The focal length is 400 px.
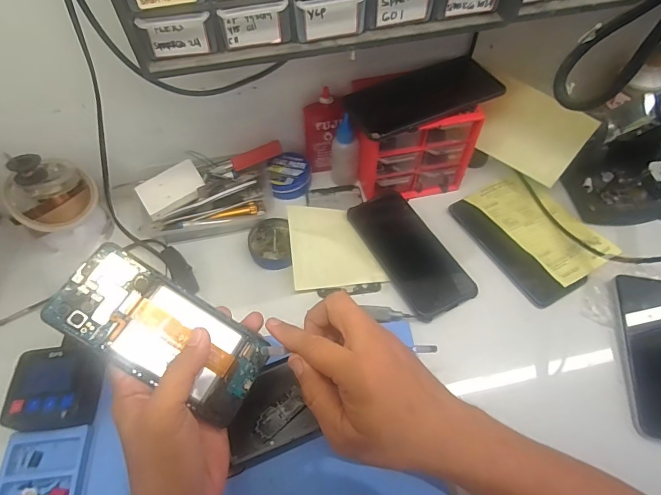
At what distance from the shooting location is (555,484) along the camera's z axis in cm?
27.0

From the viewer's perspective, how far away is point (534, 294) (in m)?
0.442

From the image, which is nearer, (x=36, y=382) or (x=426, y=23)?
(x=426, y=23)

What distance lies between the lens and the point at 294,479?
0.345 meters

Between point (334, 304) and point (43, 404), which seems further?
point (43, 404)

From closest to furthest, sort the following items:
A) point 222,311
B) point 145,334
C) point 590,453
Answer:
point 145,334 < point 222,311 < point 590,453

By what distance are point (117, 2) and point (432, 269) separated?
36.9 cm

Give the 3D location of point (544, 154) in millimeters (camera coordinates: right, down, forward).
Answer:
(260, -113, 496)

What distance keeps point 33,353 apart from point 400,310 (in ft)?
1.205

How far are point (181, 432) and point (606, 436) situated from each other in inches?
15.12

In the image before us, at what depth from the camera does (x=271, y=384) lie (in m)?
0.377

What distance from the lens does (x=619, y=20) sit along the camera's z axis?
0.152 meters

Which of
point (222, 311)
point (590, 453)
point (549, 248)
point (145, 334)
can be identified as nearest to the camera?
point (145, 334)

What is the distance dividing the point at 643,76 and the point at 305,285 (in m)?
0.495

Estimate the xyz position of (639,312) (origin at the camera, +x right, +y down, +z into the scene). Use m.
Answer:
(0.317, 0.067, 0.425)

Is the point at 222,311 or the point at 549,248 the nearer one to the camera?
the point at 222,311

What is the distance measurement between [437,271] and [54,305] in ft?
1.186

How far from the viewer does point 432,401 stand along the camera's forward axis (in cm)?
28.2

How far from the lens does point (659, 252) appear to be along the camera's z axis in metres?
0.482

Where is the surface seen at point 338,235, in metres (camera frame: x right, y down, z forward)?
(0.008, -0.014, 0.479)

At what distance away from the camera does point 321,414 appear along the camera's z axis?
0.929ft

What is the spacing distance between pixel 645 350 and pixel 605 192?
0.206 m

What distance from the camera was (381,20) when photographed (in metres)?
0.307
